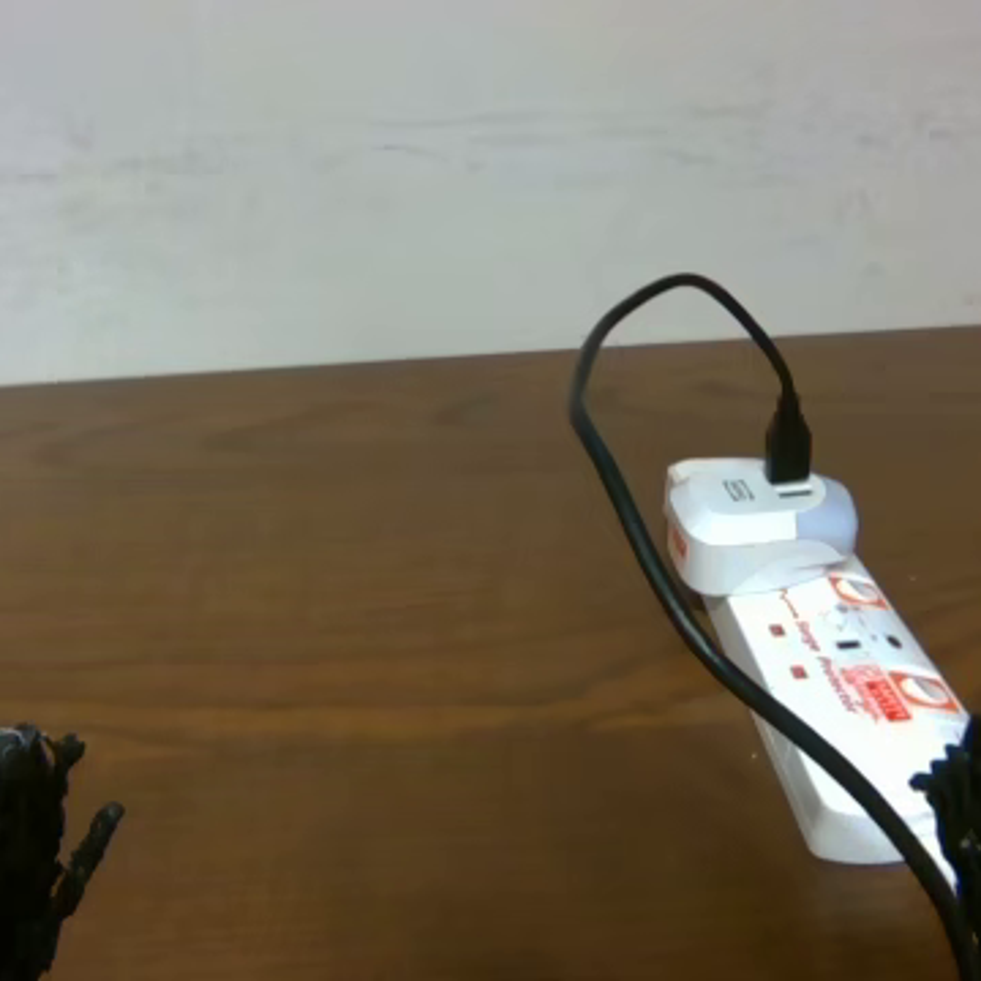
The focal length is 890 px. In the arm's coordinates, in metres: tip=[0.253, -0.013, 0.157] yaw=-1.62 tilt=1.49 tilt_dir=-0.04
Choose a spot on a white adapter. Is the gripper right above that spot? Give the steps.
White adapter: at (753, 519)
Going straight down, the gripper lands: below the picture
Offset right in the picture ≈ 0.091 m
Offset up in the picture ≈ 0.220 m
Picture right, in the arm's axes = (cos(yaw), sin(yaw)) = (cos(-1.62), sin(-1.62)) = (-0.049, -0.999)
Picture up, in the arm's axes = (-sin(yaw), cos(yaw)) = (0.999, -0.049)
Move = offset right * picture right + offset up * picture up = 0.091 * (-0.049, -0.999) + 0.220 * (0.999, -0.049) = (0.215, -0.102) m
New position = tip + move = (0.253, -0.013) + (0.215, -0.102) = (0.468, -0.115) m
Distance to move = sqrt(0.215^2 + (-0.102)^2) = 0.238 m
Lined up (within 0.02 m)? 0.238 >= 0.02, so no
